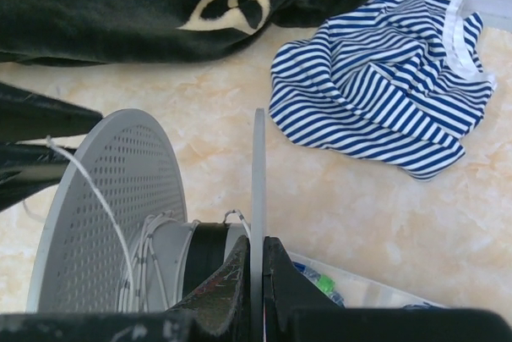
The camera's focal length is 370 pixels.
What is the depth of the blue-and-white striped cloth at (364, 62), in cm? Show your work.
True span ~ 21.7 cm
Endpoints: (292, 42), (488, 98)
Apparent span = sqrt((488 - 292)**2 + (98 - 42)**2) = 204 px
Distance from the camera = focal length * true span / apparent span = 370 * 21.7 / 204 = 39.4 cm
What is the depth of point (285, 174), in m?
0.414
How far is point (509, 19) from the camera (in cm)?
43.0
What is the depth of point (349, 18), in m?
0.421
